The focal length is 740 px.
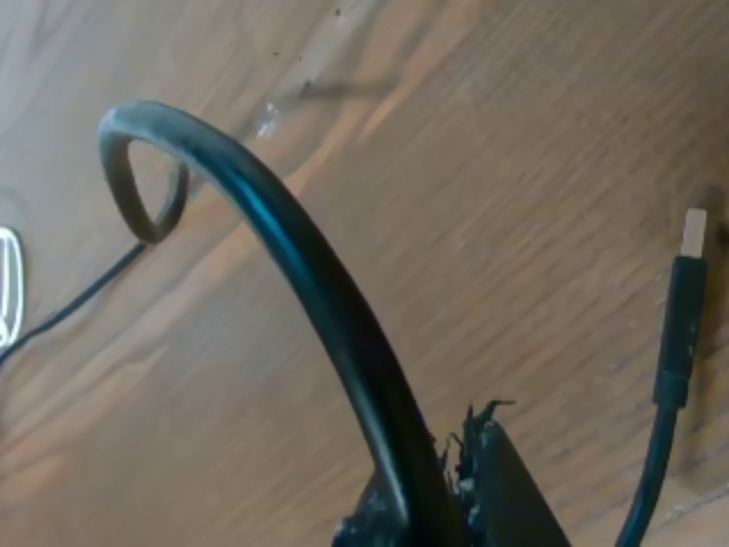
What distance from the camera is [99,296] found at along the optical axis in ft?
1.27

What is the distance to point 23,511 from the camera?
1.413 ft

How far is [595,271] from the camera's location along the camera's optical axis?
0.635 feet

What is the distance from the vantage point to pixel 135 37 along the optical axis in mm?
381

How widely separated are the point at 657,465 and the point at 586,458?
0.85 inches

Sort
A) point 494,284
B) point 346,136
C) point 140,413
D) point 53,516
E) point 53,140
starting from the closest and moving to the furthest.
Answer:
point 494,284
point 346,136
point 140,413
point 53,516
point 53,140

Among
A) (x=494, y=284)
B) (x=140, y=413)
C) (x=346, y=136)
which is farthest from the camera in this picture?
(x=140, y=413)

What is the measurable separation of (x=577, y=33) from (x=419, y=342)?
0.10 meters

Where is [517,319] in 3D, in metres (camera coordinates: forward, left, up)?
(0.211, -0.044, -0.013)

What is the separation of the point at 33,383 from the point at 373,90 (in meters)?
0.29

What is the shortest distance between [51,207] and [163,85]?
0.408 feet

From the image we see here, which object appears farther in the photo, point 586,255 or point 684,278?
point 586,255

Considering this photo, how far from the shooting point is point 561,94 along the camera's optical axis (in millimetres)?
203

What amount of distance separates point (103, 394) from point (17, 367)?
10.5 centimetres

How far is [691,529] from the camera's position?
0.17m

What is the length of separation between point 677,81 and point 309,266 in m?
0.14

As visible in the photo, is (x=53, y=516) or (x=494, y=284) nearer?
(x=494, y=284)

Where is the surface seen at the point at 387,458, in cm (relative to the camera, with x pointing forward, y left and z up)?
(7.4, -0.2, -1.8)

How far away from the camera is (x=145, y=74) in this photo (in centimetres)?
37.1

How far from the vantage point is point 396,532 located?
7.0cm

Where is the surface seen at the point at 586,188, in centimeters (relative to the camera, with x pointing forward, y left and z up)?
(19.7, -6.1, 2.3)

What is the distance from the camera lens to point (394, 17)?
9.91 inches

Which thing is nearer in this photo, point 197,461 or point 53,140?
point 197,461
